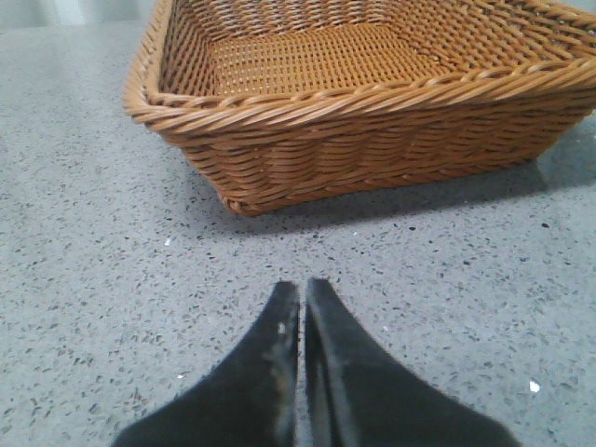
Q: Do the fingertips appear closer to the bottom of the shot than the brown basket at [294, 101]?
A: Yes.
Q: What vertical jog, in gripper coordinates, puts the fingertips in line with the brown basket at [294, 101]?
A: Up: 1.9 inches.
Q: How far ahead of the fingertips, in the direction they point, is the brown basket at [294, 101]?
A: Approx. 2.9 inches.
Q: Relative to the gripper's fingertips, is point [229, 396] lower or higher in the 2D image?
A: Lower.
